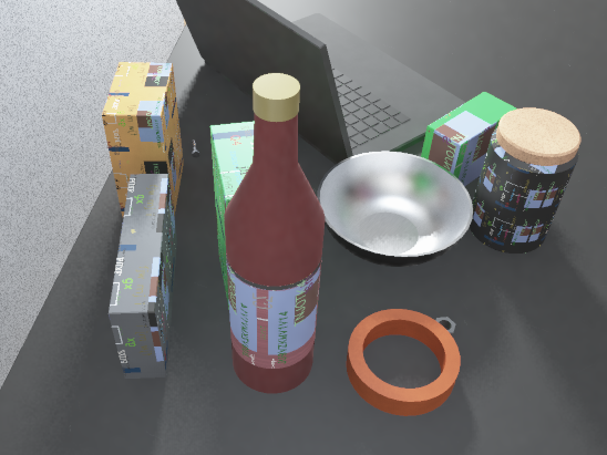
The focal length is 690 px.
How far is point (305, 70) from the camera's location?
73.3cm

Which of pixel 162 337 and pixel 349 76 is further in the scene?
pixel 349 76

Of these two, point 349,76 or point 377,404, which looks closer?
point 377,404

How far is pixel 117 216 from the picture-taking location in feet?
2.549

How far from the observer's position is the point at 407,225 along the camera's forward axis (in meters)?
0.780

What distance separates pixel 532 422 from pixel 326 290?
9.10 inches

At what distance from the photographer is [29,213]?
110.7 centimetres

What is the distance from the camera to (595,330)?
689 mm

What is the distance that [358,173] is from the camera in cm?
79.4

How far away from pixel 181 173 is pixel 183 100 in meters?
0.161

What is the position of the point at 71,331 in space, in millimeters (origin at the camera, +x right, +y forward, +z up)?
(-225, 662, -101)

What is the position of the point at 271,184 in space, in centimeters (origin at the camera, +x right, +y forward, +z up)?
(-2.2, 47.3, 3.0)

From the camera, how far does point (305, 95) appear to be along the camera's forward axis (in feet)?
2.567

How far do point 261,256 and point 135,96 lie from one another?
292mm

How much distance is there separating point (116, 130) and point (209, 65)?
0.344 m

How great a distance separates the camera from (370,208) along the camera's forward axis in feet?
2.608

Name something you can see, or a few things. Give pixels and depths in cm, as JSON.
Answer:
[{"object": "bottle", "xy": [274, 248], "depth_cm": 49.0}, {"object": "box", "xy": [143, 125], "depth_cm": 68.6}, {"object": "bowl", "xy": [394, 207], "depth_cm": 79.8}]

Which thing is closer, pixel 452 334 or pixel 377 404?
pixel 377 404
